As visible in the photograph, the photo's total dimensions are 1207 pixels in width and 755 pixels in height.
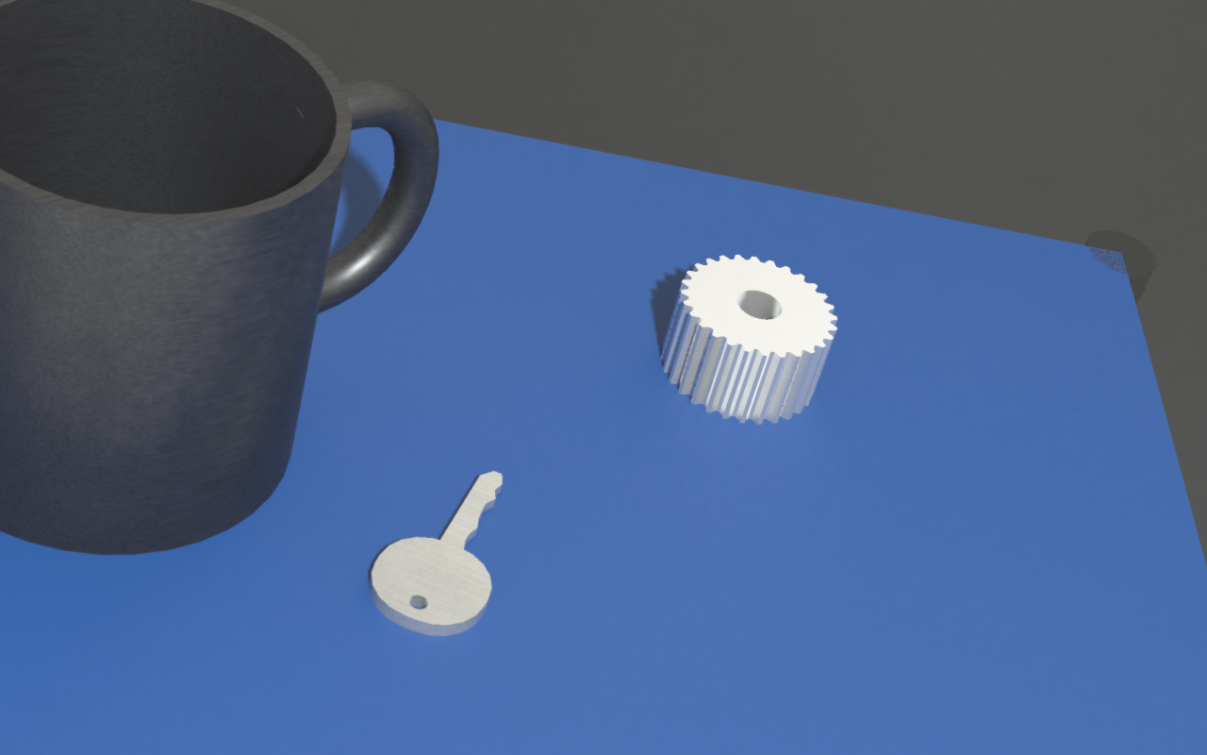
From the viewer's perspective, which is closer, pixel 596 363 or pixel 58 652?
pixel 58 652

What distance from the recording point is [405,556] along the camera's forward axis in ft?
1.625

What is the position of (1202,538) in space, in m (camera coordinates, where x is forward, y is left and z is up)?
(1.005, -0.253, -0.068)

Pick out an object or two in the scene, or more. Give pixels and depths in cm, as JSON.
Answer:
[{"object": "mug", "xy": [172, 307], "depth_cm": 44.3}, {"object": "key", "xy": [438, 573], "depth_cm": 49.4}]

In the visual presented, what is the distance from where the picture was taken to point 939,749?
49.2 cm

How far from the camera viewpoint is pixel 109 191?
51.9cm

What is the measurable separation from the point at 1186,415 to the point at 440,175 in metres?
0.486

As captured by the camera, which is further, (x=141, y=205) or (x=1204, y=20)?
(x=1204, y=20)

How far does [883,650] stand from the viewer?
511mm

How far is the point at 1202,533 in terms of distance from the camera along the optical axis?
1.005 m

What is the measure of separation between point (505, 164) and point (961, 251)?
12.4 centimetres

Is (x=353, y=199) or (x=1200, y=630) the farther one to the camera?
(x=353, y=199)

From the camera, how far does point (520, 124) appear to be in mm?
1352

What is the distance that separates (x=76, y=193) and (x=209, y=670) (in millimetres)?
117

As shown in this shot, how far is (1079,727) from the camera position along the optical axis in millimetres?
506

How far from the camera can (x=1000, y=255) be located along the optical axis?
63.9 cm

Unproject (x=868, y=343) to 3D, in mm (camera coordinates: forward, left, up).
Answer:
(595, -66, 9)

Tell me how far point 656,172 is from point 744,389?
0.322 ft
